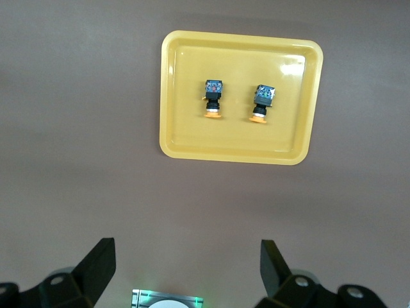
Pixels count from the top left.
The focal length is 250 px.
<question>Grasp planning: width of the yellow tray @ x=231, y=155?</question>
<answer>0.332 meters</answer>
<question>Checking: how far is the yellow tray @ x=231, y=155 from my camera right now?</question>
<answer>0.562 meters</answer>
